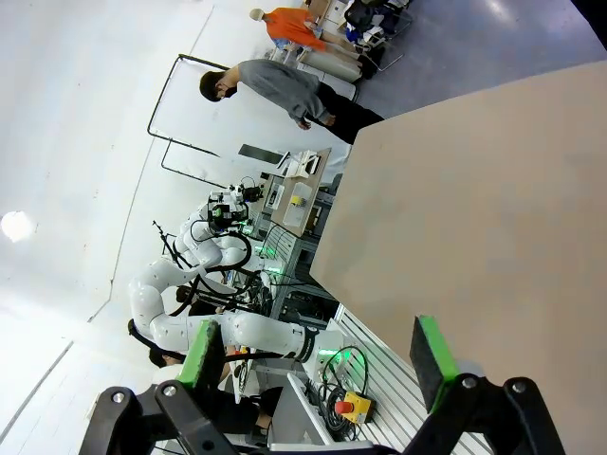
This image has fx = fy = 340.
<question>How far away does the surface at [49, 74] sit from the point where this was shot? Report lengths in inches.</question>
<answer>118.4 in.</answer>
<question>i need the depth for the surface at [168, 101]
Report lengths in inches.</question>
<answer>138.4 in.</answer>
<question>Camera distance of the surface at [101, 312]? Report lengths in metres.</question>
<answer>3.921 m.</answer>
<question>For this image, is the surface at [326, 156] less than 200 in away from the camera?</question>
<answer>Yes.</answer>
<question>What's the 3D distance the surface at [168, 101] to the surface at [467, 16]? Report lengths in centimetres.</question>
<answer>320.1 cm.</answer>
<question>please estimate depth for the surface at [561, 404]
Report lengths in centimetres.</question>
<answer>30.5 cm.</answer>
